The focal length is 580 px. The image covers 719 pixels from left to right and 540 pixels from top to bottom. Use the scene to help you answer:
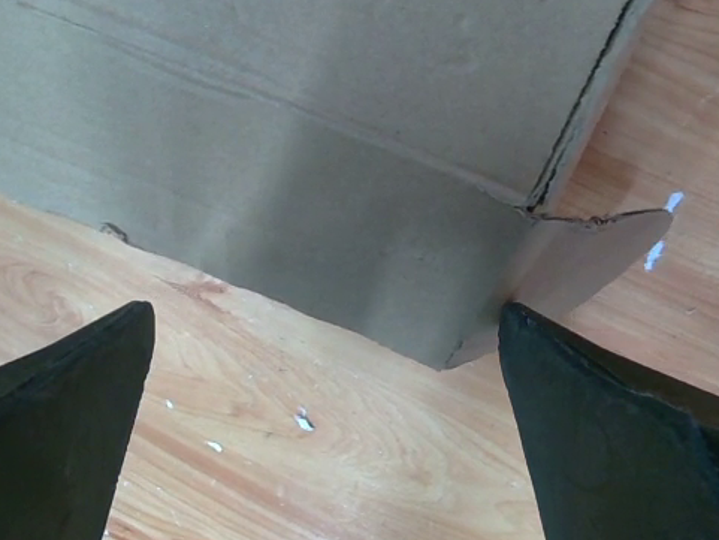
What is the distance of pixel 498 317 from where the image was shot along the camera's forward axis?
15.7 cm

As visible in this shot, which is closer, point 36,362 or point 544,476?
point 36,362

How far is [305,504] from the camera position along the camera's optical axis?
248mm

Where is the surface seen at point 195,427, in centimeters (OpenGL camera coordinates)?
(-6.9, -6.6, -24.5)

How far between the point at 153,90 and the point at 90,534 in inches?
3.88

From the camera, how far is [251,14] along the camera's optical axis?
127 mm

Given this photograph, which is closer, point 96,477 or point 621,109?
point 96,477

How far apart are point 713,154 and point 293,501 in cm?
20.1

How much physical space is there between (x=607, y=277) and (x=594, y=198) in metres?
0.025

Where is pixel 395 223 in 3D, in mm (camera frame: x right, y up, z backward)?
(9, 11, -142)

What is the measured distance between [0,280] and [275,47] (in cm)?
17.9

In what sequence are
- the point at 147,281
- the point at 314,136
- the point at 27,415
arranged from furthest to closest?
the point at 147,281 → the point at 314,136 → the point at 27,415

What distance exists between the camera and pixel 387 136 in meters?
0.133

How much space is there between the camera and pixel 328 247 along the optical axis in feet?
0.487

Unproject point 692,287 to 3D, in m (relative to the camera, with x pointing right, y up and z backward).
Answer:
(0.105, -0.005, -0.188)

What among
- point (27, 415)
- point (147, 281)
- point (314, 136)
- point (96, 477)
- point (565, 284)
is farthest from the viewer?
point (147, 281)

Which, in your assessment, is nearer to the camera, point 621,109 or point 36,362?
point 36,362

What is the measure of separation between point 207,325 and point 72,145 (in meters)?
0.096

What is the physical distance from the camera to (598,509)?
0.100 m

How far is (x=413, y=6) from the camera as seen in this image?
0.121m

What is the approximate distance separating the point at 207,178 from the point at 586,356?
0.315 ft

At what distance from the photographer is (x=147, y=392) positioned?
0.243 metres

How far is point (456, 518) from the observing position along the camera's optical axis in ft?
0.777
